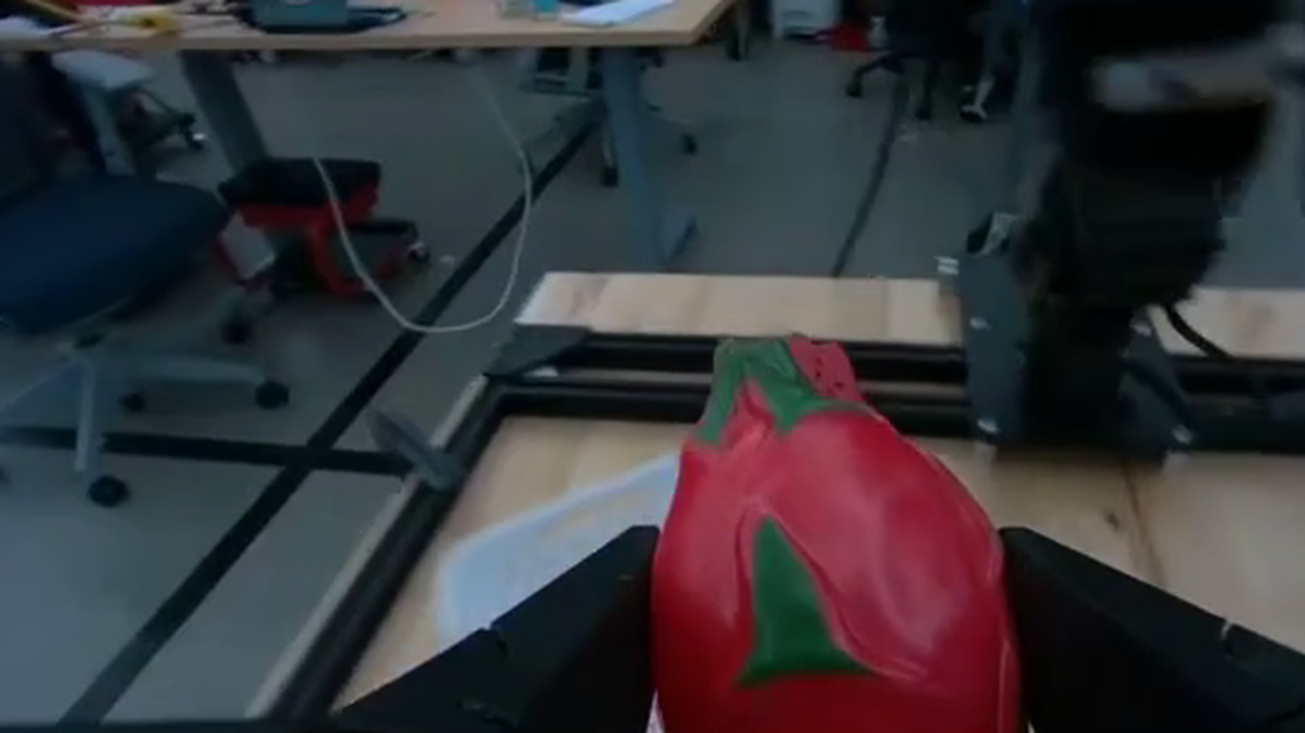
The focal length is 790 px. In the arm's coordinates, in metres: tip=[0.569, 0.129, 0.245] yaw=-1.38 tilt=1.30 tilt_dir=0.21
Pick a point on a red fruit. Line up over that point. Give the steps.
Red fruit: pixel (832, 626)
Spot straight below the gripper: (831, 570)
Error right in the image ~ -0.002 m
Error up in the image ~ -0.024 m
Image right, in the arm's axes = (cos(yaw), sin(yaw)) = (cos(-1.38), sin(-1.38)) = (0.190, -0.982)
Image up, in the arm's axes = (-sin(yaw), cos(yaw)) = (0.982, 0.190)
Move = error right * image right + error up * image up = -0.002 * (0.190, -0.982) + (-0.024) * (0.982, 0.190) = (-0.024, -0.003) m
New position = tip + move = (0.569, 0.129) + (-0.024, -0.003) = (0.545, 0.126) m
Length of the move = sqrt((-0.024)**2 + (-0.003)**2) = 0.024 m
Lined up already (within 0.02 m)? 0.024 >= 0.02, so no
